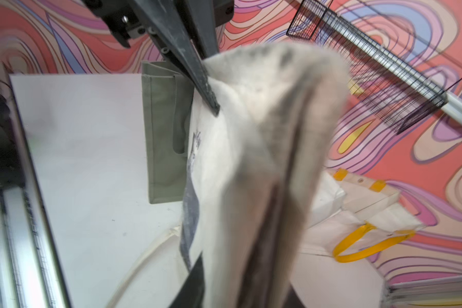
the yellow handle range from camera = 16 inches
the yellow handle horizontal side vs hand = right
